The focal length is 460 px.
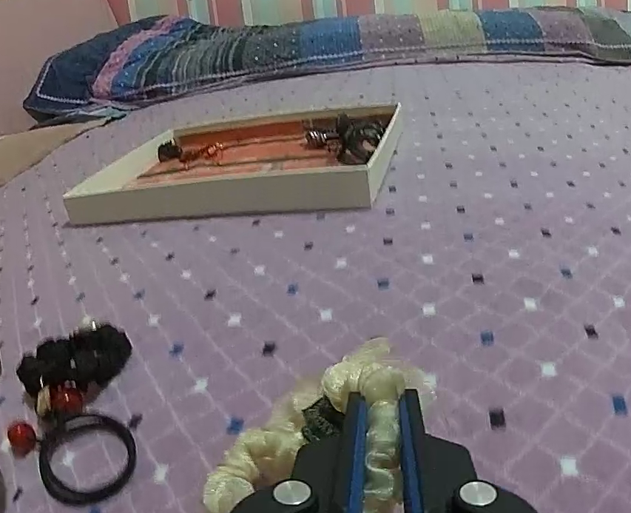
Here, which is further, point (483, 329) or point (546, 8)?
point (546, 8)

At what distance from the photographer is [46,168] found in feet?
2.587

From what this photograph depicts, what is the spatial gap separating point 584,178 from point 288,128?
14.62 inches

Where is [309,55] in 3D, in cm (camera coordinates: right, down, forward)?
(-2.8, -53.8, 114.8)

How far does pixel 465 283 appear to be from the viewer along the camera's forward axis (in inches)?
9.66

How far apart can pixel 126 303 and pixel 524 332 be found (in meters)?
0.243

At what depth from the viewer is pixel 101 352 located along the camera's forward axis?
0.221m

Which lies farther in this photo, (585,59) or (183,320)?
(585,59)

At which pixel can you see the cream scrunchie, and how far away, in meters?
[266,451], 0.118 meters

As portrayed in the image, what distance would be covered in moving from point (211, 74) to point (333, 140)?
2.811 ft

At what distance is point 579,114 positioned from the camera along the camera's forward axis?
0.556m

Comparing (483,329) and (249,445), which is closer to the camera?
(249,445)

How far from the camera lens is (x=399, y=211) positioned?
0.348 metres

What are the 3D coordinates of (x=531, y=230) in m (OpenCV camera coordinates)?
(0.146, -0.020, 0.288)

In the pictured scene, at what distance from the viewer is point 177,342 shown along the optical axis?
24.3 cm

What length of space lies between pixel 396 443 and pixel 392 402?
0.49 inches

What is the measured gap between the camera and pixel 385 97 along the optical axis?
73.0 cm

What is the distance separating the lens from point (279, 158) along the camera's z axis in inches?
20.28
